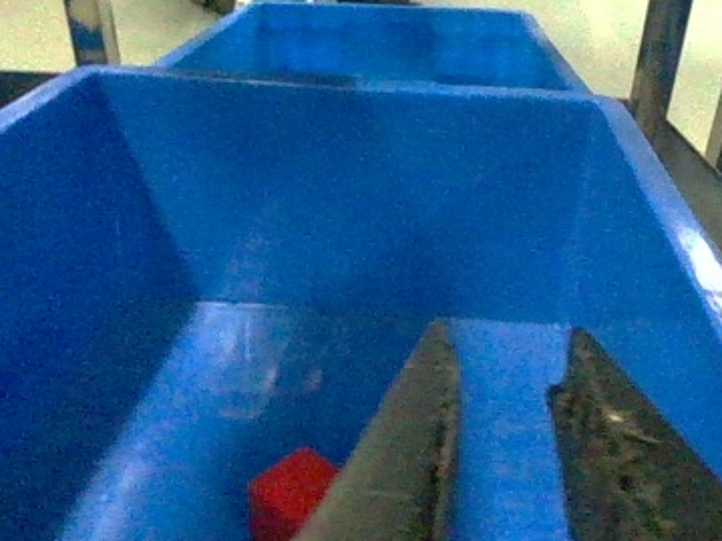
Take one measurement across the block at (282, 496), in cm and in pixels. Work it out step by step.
Actual size ~ 4.8 cm
Opposite edges: (252, 537), (315, 453)
Size in pixels = sqrt((315 - 252)**2 + (537 - 453)**2) = 105 px
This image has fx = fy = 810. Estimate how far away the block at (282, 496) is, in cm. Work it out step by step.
Depth = focal length * actual size / size in pixels = 810 * 4.8 / 105 = 37.0 cm
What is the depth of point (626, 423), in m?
0.080
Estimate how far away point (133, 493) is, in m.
0.412
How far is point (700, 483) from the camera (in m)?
0.074
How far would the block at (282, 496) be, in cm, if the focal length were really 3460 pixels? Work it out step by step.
Depth = focal length * actual size / size in pixels = 3460 * 4.8 / 105 = 158.2 cm
